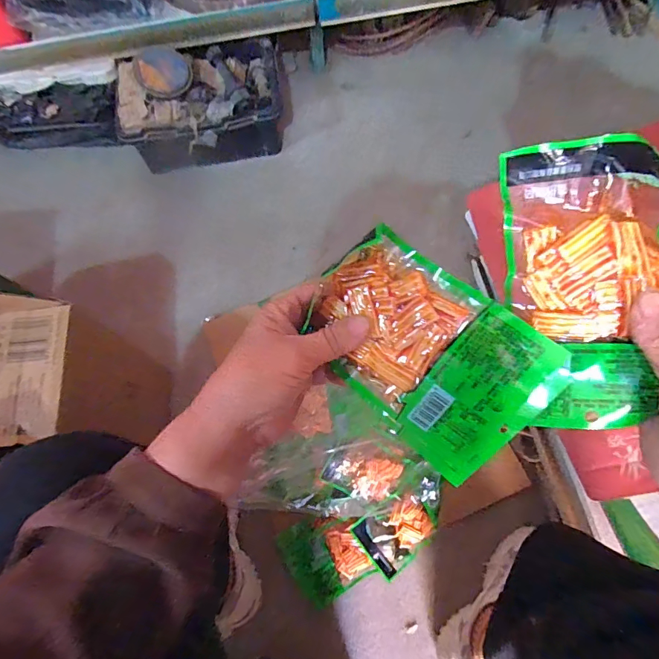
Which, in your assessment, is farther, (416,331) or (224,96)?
(224,96)

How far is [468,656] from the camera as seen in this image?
21.70 inches

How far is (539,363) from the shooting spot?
0.784ft

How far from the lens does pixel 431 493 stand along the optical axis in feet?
1.834

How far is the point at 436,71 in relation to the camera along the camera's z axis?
1.116 m

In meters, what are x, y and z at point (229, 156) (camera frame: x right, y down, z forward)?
(-0.223, -0.385, 0.927)

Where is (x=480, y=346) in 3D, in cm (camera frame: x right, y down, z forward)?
(9.0, 1.0, 24.7)

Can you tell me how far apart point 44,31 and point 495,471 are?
1.316 metres

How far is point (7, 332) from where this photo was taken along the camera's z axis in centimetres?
49.8

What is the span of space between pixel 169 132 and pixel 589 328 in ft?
2.985

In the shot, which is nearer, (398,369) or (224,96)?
(398,369)

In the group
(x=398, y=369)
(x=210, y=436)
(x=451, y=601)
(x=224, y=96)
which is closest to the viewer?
(x=210, y=436)

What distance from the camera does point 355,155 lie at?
3.148ft

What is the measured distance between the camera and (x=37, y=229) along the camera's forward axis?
1237mm

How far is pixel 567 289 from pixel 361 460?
488 millimetres

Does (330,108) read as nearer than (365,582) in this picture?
No

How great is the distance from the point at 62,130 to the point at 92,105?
0.110 meters

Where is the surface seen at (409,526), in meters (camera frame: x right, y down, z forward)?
(0.126, 0.310, 0.657)

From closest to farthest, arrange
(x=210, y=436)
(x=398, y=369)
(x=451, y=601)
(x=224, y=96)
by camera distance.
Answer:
(x=210, y=436)
(x=398, y=369)
(x=451, y=601)
(x=224, y=96)

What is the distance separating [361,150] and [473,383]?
0.839 m

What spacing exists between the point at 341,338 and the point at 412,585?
55.5 centimetres

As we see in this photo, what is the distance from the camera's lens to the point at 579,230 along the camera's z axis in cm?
24.7

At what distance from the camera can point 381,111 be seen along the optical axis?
1038 millimetres
